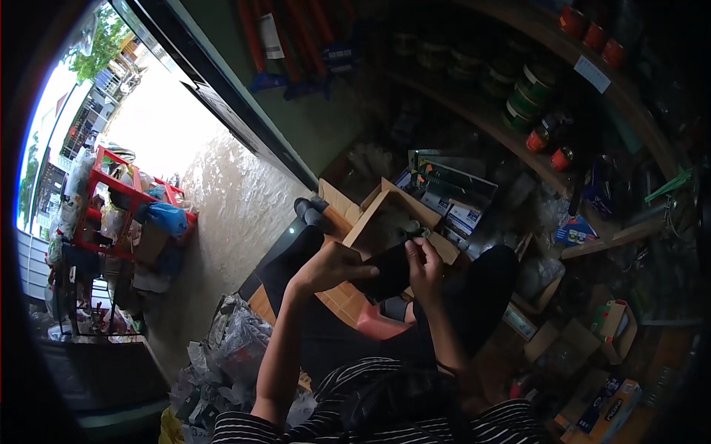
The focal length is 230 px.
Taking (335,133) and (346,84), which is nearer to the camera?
(346,84)

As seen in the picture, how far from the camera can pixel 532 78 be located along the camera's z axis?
0.333m

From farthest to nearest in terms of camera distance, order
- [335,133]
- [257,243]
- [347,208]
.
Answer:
[257,243], [347,208], [335,133]

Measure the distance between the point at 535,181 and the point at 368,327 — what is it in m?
0.868

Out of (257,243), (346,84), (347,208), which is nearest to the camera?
(346,84)

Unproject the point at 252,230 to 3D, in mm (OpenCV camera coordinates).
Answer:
(-679, 17, 1227)

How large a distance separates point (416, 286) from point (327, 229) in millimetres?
728

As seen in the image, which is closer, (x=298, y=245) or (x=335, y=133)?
(x=335, y=133)

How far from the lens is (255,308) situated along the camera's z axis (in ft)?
3.482

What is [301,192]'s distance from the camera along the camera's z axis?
1.241m

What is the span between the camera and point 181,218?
1039 mm

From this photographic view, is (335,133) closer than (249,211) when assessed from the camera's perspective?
Yes

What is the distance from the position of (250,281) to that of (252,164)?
77.4 centimetres

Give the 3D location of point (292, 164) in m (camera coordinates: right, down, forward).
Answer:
(-0.331, -0.278, 0.934)

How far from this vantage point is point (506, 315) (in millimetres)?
772

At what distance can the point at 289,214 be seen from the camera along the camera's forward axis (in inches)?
47.90

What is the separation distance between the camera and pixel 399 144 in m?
0.936

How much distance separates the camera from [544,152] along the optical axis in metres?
0.473

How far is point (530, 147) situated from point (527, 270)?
1.782 feet

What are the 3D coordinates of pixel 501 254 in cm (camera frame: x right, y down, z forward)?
(36.5, 7.2, 54.6)

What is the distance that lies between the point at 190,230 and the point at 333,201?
115.1 cm

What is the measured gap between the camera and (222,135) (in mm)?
1497

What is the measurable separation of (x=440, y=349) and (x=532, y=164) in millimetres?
562
